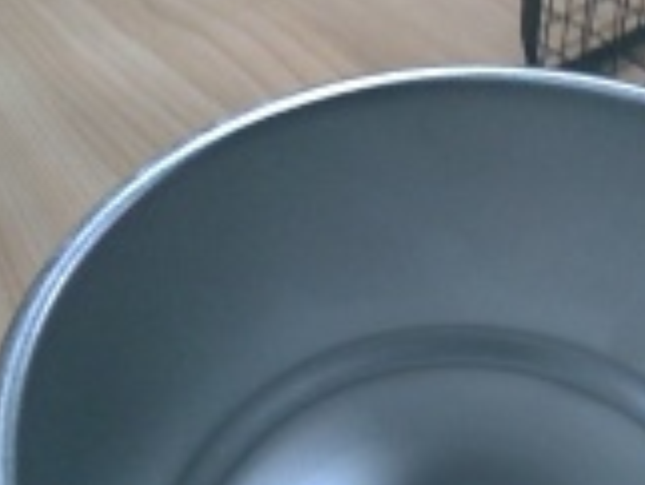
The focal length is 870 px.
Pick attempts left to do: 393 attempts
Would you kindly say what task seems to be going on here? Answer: The camera seems to be looking down into an empty container, though the exact task isn't clear.
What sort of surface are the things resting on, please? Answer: A light wood-grain surface.
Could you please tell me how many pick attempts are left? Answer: There are 393 pick attempts left to do.
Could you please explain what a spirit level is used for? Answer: A spirit level is used to check whether a surface is perfectly horizontal or vertical.
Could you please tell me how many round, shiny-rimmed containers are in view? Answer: Just one.
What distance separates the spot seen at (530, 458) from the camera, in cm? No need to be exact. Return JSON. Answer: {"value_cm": 10}
